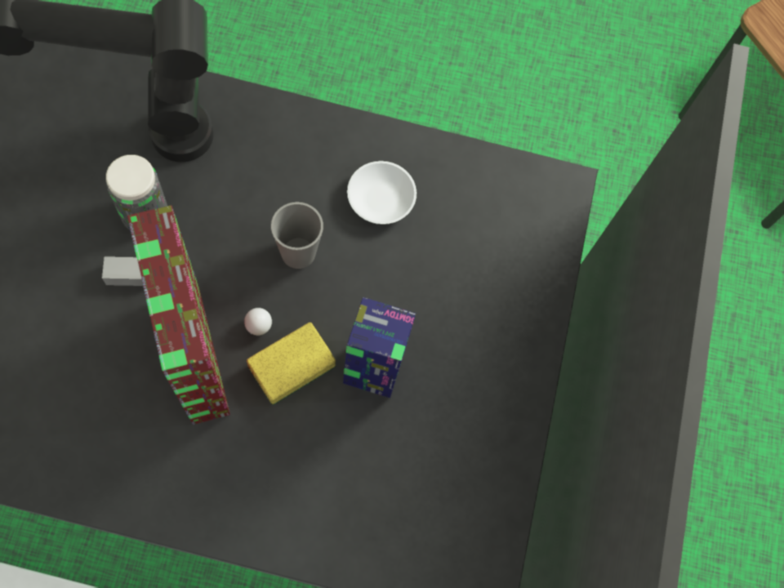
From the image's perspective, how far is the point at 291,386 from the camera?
139.5cm

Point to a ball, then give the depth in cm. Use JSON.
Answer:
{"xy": [257, 321], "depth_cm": 141.8}

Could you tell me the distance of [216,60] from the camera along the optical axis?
106.07 inches

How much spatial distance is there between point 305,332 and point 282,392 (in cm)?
9.5

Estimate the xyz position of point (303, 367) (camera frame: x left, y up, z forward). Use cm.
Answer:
(12.8, -10.6, 140.6)

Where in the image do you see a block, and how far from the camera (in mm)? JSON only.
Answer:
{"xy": [122, 271], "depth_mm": 1439}

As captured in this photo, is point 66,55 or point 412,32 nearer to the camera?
point 66,55

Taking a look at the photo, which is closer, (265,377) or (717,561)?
(265,377)

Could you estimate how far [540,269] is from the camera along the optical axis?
1.521 metres

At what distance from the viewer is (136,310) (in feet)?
4.760

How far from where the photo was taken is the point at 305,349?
1415mm

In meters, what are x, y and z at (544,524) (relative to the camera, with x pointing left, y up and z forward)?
(-0.262, -0.396, 1.671)

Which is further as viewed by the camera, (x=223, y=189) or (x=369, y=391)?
(x=223, y=189)

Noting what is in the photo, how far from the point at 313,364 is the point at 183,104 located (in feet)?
1.388

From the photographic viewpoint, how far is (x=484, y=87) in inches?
107.39

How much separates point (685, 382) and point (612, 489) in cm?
25.3

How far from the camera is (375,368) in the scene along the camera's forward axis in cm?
131.3

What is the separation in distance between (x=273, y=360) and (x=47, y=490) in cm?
36.0

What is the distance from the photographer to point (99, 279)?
1463mm
